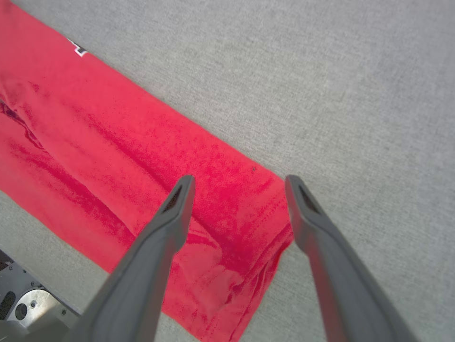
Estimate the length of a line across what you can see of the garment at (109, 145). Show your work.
Physical span ≈ 13.8 cm
Edges: (53, 231), (145, 91)
Span in pixels = √((145 - 53)² + (231 - 91)²) = 168 px
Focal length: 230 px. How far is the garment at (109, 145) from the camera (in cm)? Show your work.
Depth = focal length · physical span / span in pixels = 230 · 13.8 / 168 = 18.9 cm
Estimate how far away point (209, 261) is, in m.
0.165
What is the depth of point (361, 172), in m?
0.173
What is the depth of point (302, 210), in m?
0.085
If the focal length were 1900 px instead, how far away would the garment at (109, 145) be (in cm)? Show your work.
Depth = focal length · physical span / span in pixels = 1900 · 13.8 / 168 = 156.1 cm
